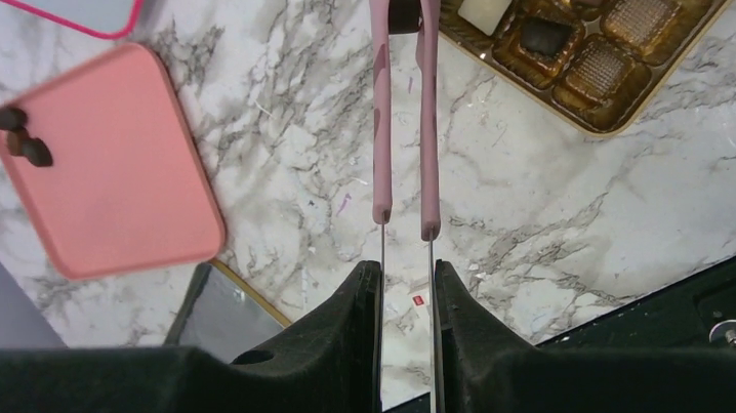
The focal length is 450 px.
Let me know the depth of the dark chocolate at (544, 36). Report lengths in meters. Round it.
0.27 meters
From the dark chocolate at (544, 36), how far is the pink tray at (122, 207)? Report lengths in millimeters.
485 millimeters
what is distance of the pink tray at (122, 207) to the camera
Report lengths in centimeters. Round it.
50 centimeters
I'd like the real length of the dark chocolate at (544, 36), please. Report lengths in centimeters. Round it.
3 centimeters
